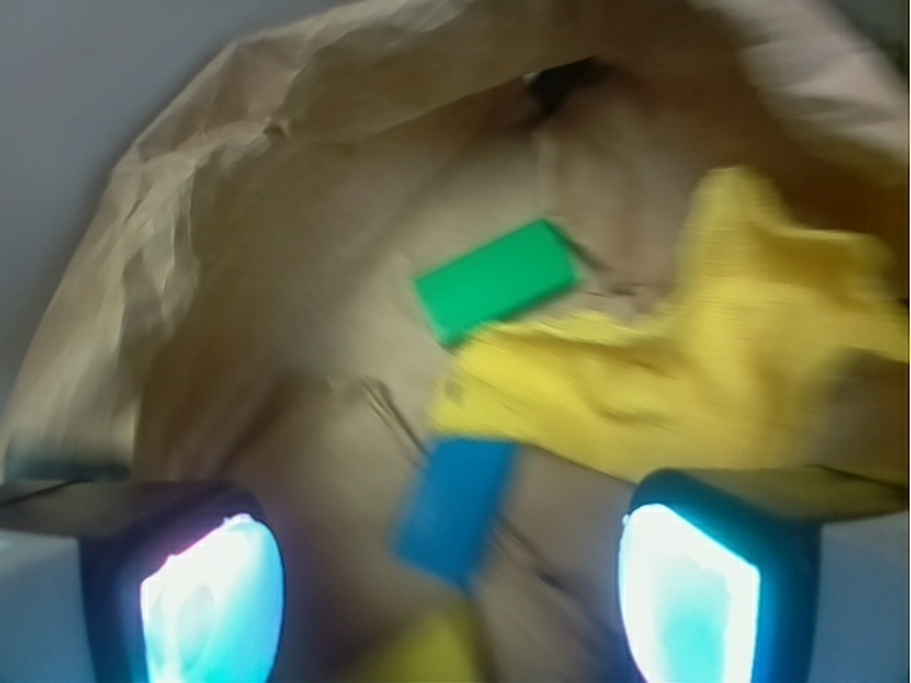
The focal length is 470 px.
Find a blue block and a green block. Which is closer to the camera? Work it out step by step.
Blue block: pixel (456, 510), depth: about 15.9 cm
Green block: pixel (497, 279), depth: about 18.1 cm
Compare the depths: 15.9 < 18.1
Closer to the camera: blue block
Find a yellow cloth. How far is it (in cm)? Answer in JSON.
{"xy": [712, 370], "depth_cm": 16.9}
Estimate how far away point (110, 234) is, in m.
0.116
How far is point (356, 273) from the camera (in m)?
0.194
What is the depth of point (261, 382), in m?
0.187
